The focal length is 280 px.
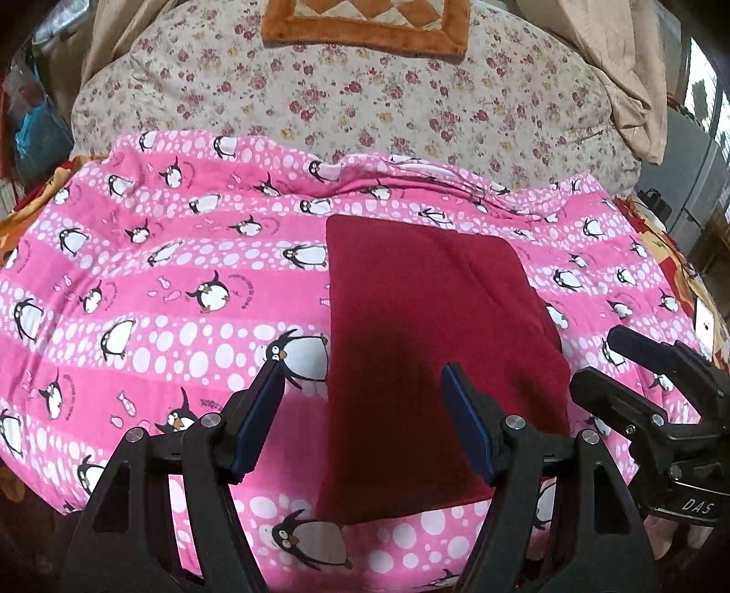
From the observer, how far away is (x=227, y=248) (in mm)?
314

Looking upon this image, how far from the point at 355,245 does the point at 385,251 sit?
1.05 inches

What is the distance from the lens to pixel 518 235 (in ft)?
1.455

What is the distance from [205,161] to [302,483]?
0.497 metres

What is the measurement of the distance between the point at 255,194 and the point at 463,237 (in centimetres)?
35.2

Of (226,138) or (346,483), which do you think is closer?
(346,483)

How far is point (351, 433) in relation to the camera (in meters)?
0.138

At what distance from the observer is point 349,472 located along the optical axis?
12.6 centimetres

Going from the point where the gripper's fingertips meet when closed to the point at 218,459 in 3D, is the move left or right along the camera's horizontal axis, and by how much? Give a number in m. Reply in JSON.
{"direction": "left", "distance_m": 0.040}

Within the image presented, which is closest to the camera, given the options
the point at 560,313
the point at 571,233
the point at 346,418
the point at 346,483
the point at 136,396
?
the point at 346,483

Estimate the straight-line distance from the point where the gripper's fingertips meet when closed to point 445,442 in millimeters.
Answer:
63

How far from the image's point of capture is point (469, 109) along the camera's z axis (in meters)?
0.438

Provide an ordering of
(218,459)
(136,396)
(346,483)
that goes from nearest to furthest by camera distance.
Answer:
(218,459), (346,483), (136,396)

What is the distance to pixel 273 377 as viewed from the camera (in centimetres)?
10.4

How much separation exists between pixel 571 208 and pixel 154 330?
728 millimetres

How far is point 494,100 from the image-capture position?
1.385ft

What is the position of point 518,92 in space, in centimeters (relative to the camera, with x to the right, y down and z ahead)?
(34.1, -44.8, 41.5)

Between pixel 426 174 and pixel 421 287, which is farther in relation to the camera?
pixel 426 174

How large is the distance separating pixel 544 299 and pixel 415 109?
1.299 feet

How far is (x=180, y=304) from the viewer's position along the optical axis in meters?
0.240

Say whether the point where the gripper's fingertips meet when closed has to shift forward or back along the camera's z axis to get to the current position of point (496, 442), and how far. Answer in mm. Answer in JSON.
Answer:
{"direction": "back", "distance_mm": 64}

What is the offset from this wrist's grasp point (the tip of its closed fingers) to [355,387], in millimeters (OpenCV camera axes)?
(-3, 16, 23)

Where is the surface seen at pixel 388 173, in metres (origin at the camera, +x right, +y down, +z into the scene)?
(0.045, -0.203, 0.423)

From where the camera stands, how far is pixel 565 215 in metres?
0.465

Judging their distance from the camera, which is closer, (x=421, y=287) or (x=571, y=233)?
(x=421, y=287)

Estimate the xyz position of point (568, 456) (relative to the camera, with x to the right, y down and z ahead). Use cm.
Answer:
(6.2, 4.7, 5.7)

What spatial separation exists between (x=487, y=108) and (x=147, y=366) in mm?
671
